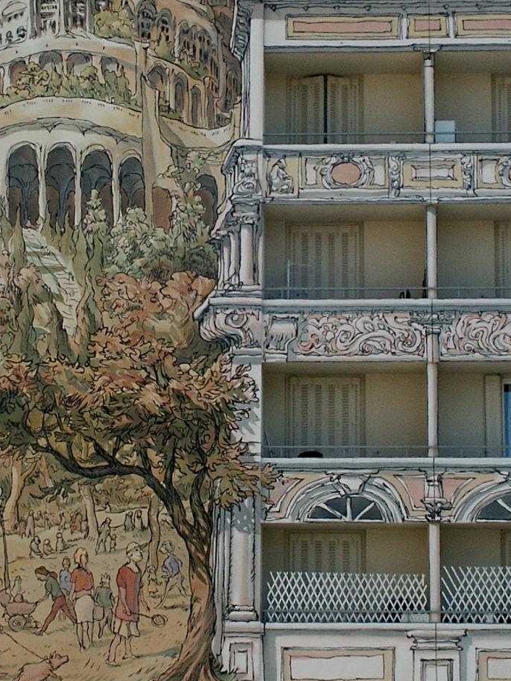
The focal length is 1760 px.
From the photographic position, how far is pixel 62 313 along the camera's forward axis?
34842 millimetres

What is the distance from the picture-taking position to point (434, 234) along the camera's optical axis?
115ft

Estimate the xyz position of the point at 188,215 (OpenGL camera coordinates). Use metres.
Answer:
(-1.33, 2.51, -35.08)

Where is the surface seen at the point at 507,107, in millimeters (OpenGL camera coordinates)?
(5325, 4917, -36878)

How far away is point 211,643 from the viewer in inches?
1302

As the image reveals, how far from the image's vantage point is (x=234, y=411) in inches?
1340

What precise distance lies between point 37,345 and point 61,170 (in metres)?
3.64

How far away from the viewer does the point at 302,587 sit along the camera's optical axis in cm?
3365

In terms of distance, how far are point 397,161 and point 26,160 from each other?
7.52 meters

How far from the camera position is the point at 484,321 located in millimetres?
34415

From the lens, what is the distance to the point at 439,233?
36079 mm

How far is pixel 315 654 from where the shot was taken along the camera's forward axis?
32982mm

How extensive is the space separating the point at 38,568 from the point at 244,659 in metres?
4.32

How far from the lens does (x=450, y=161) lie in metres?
35.2

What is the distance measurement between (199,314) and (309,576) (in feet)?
18.1

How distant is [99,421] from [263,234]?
200 inches

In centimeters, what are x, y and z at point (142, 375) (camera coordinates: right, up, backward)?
(-221, -68, -3440)

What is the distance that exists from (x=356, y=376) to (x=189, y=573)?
209 inches
